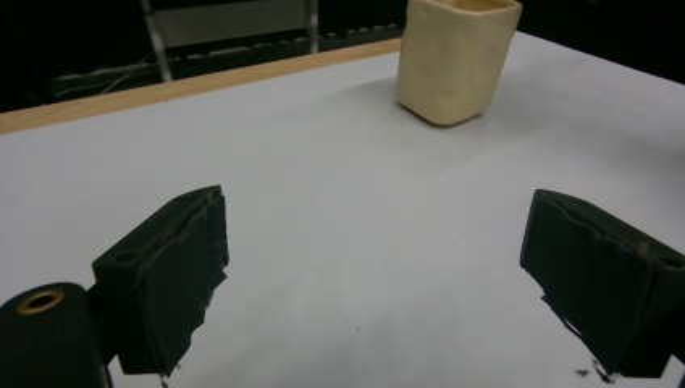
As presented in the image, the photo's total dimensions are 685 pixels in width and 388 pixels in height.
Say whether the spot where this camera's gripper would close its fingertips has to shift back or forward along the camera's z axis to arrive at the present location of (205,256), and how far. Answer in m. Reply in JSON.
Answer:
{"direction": "back", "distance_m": 0.033}

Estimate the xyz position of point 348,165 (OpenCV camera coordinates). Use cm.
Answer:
(0.5, -2.5, 30.6)

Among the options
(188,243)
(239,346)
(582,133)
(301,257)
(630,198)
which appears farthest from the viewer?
(582,133)

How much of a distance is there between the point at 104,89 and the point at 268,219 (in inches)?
75.44

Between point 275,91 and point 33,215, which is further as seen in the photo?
point 275,91

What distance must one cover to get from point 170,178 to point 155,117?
4.33 inches

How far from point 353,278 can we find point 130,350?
6.44 inches

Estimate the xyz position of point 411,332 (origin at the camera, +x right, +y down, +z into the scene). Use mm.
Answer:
(38, 76, 193)

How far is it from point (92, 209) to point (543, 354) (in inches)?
12.03

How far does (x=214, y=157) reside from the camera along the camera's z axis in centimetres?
30.7

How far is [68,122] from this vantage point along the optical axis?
0.339m

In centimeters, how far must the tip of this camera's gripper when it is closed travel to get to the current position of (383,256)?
12.4

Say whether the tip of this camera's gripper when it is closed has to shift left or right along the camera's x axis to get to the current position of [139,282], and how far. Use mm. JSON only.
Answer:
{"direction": "left", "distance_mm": 44}

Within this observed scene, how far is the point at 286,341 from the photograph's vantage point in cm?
18.6

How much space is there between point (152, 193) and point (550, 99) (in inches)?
17.45

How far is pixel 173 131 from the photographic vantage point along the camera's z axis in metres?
0.335

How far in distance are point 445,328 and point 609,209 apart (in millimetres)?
187

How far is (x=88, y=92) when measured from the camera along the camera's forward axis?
1.685m

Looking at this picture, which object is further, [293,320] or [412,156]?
[412,156]

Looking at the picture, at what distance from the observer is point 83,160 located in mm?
295

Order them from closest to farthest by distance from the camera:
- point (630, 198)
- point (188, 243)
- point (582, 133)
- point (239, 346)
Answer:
point (188, 243), point (239, 346), point (630, 198), point (582, 133)

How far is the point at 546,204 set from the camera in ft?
0.284

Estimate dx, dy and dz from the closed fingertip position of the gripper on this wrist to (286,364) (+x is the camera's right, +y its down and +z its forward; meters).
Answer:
(-0.038, 0.079, 0.064)

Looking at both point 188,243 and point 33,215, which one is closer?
point 188,243

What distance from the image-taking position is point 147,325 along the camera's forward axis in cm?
6.1

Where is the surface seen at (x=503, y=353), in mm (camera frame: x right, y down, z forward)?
(86, 85, 186)

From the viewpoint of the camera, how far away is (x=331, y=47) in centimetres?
235.2
